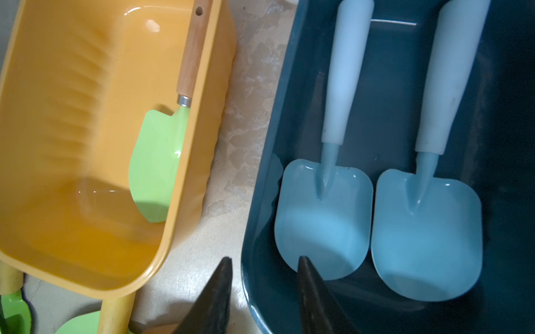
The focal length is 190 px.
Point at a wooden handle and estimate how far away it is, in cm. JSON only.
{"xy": [196, 46], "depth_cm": 16.0}
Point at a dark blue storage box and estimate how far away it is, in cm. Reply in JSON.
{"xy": [482, 143], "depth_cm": 14.4}
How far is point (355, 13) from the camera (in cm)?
13.6
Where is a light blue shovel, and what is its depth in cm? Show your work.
Location: (428, 230)
Endpoints: (425, 300), (432, 45)
Span in the image = sqrt((432 - 425)^2 + (300 - 45)^2) = 255 px
Real span: about 17.4 cm
Distance = focal length * real span / span in the image = 190 * 17.4 / 255 = 13.0 cm
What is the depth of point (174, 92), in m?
0.192
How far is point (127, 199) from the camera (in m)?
0.191
